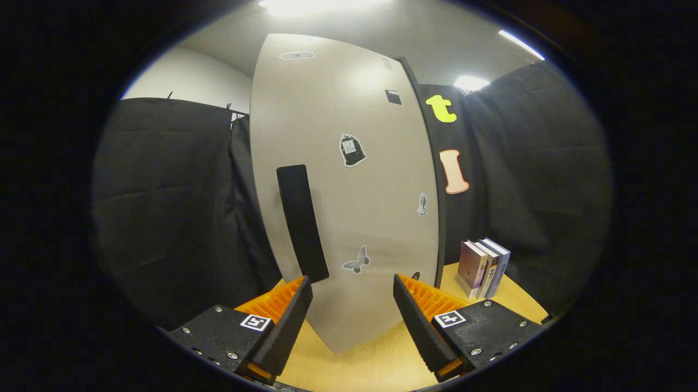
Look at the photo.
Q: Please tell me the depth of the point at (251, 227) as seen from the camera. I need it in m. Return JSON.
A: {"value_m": 0.939}
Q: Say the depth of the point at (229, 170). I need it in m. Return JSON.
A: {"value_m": 0.923}
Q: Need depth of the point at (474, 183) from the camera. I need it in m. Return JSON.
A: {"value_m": 0.911}
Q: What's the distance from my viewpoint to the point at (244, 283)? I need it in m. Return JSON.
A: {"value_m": 0.806}
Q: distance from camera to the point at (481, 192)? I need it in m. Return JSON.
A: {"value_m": 0.903}
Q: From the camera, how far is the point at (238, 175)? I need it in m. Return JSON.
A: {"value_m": 0.927}
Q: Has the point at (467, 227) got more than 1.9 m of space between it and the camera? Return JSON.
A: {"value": false}
